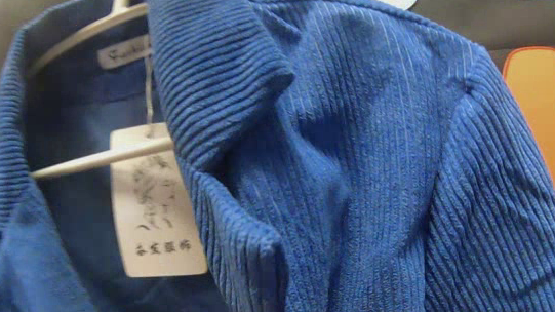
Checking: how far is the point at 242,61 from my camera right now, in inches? 4.6 inches
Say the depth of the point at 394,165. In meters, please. 0.114 meters
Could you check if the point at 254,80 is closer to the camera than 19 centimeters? Yes
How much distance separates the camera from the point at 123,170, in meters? 0.162 meters
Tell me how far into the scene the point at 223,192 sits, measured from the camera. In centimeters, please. 10.5 centimeters
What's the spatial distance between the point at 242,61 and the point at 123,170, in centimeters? 9.5 centimeters
